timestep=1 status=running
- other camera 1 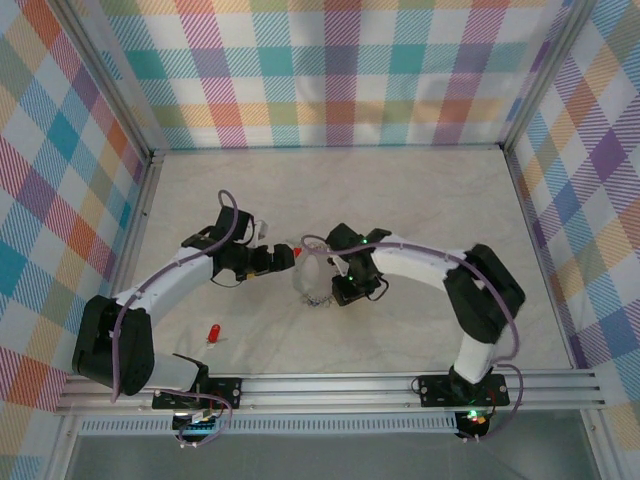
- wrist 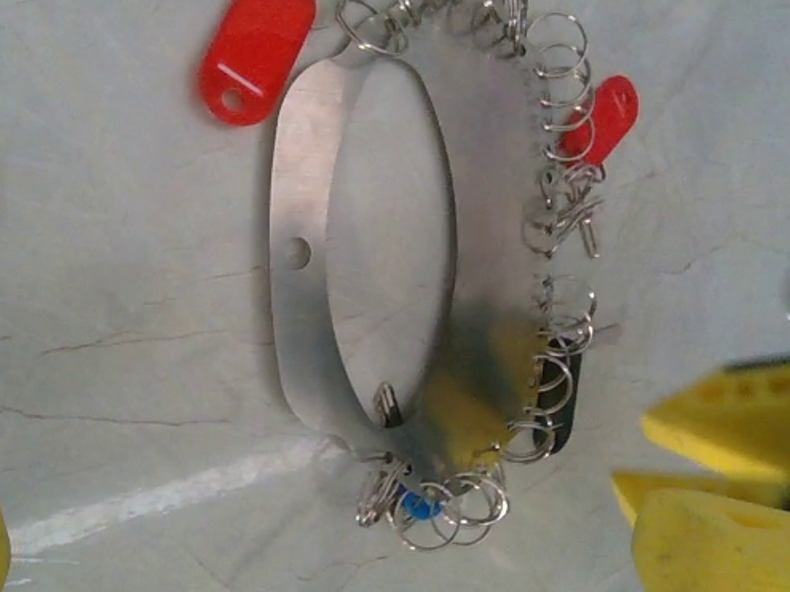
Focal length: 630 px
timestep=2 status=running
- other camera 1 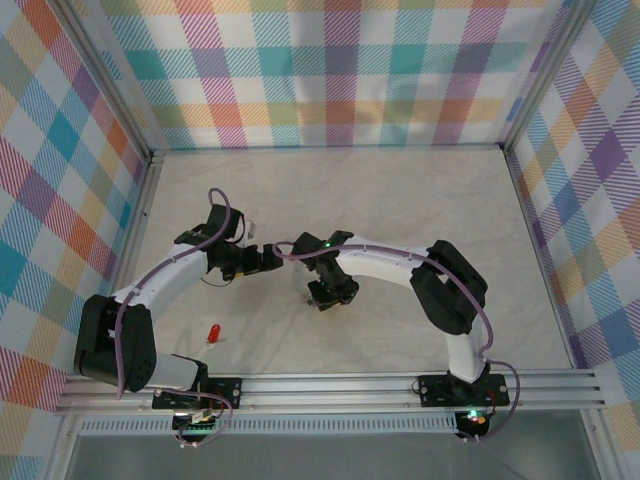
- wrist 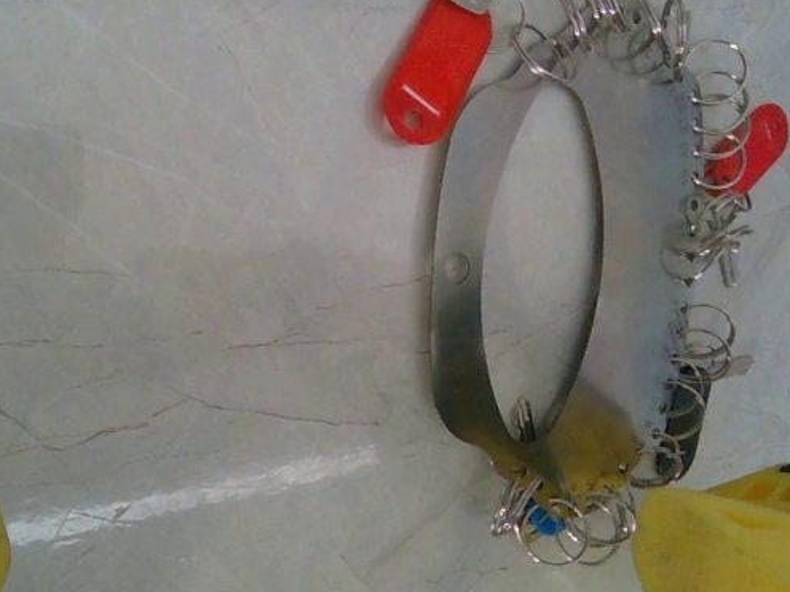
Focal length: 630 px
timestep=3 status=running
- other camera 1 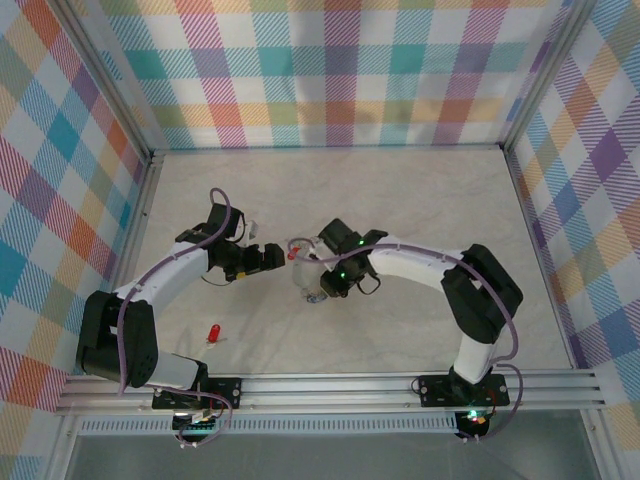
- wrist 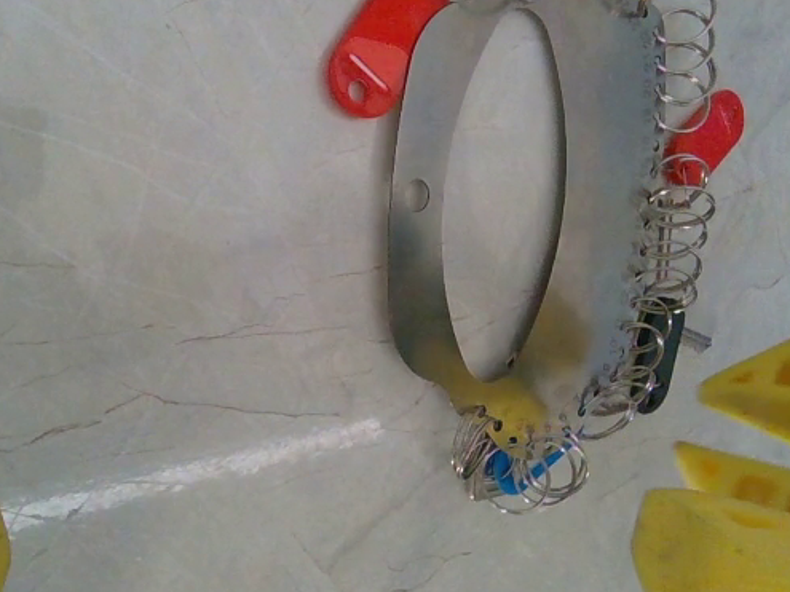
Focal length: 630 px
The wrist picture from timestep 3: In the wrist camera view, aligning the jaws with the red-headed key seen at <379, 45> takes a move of 1.7 centimeters right and 5.7 centimeters up.
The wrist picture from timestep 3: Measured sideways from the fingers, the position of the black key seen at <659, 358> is 14.0 centimeters right.
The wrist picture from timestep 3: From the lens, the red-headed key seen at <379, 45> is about 16.7 centimeters away.
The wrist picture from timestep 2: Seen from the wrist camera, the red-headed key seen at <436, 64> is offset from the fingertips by 3.3 centimeters right.
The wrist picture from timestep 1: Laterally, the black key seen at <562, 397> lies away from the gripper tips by 9.9 centimeters right.
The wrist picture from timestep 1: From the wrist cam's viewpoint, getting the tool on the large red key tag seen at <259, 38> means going up.
